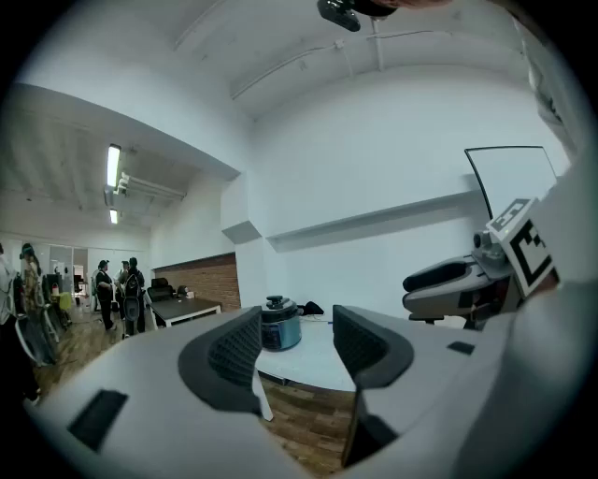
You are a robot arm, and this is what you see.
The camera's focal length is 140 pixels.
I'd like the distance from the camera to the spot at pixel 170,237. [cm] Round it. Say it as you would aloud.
two hundred forty-seven centimetres

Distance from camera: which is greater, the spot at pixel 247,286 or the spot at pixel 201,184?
the spot at pixel 201,184

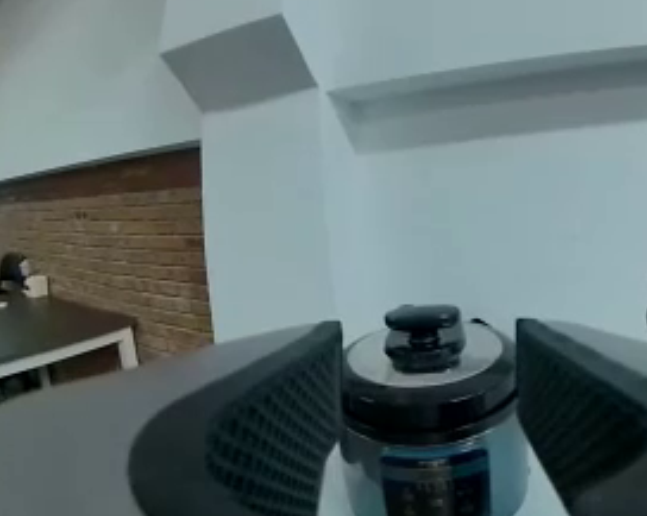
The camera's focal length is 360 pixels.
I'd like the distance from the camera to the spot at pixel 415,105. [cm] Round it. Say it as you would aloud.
eighty-eight centimetres

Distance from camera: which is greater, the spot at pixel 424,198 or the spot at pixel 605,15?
the spot at pixel 424,198

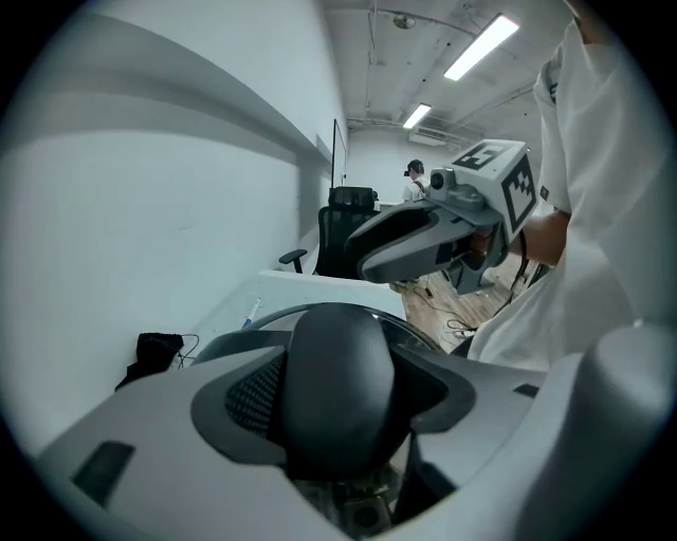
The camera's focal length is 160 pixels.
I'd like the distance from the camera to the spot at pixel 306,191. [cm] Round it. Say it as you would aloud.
one hundred fifty-one centimetres

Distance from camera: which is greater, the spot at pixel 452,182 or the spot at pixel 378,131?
the spot at pixel 378,131

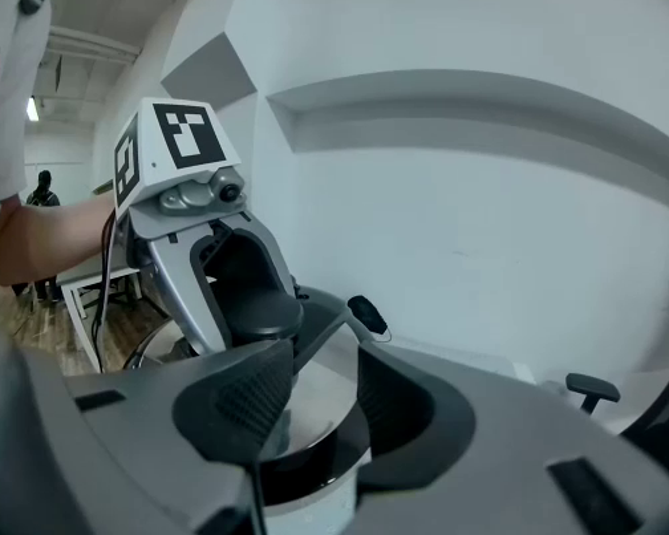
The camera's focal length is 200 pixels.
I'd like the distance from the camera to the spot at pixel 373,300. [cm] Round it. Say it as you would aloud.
sixty-six centimetres

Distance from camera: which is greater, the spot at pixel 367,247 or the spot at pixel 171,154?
the spot at pixel 367,247

